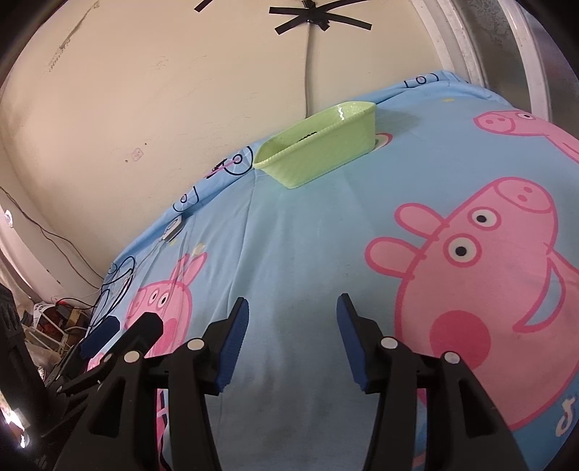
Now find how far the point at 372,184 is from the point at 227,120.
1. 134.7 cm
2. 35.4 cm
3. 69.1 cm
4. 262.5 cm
2
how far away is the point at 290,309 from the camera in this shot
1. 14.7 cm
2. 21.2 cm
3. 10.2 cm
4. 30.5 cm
1
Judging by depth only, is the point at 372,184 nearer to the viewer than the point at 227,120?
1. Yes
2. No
1
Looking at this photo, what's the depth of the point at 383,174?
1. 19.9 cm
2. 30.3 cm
1
